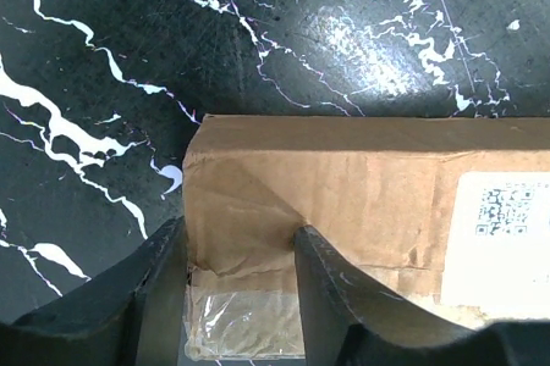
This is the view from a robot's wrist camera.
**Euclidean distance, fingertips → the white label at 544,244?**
My estimate: 9.3 centimeters.

